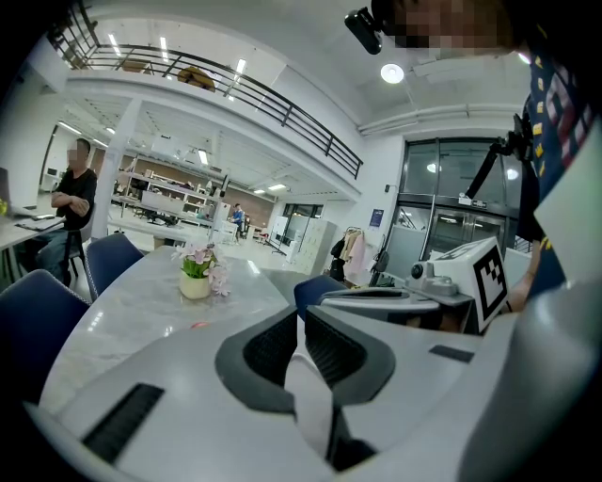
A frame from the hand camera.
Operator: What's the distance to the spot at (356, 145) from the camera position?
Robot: 3.818 m.
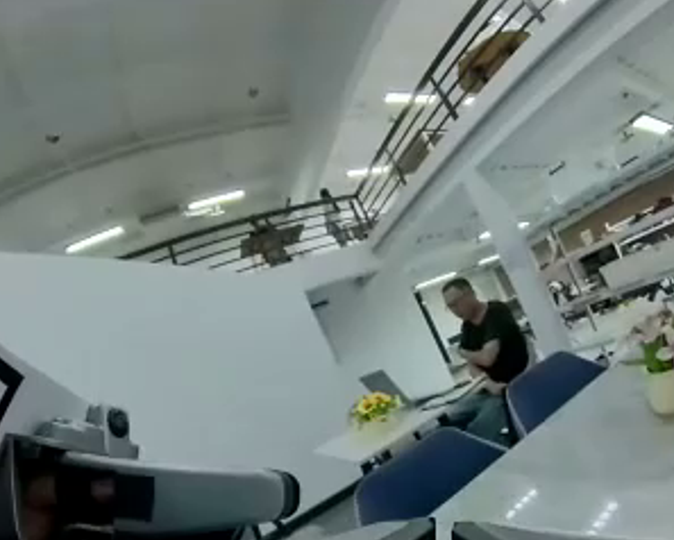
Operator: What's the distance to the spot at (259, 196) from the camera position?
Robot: 8.001 m.
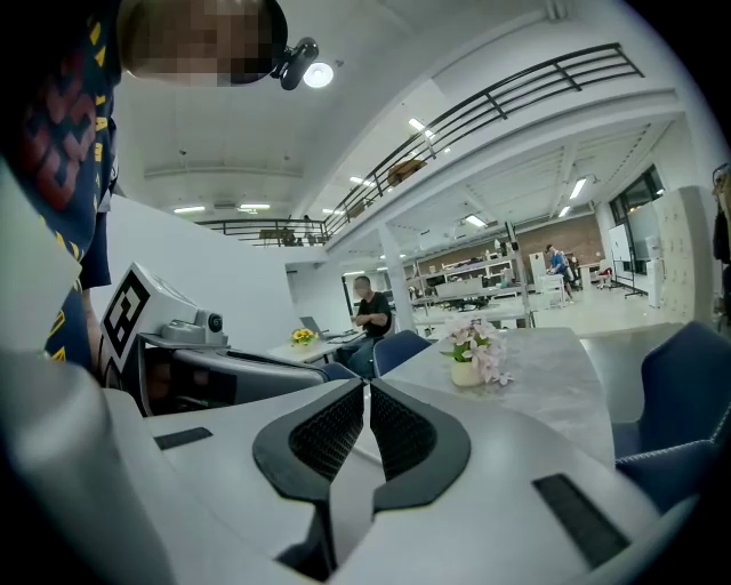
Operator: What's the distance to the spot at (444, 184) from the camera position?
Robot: 2.161 m.
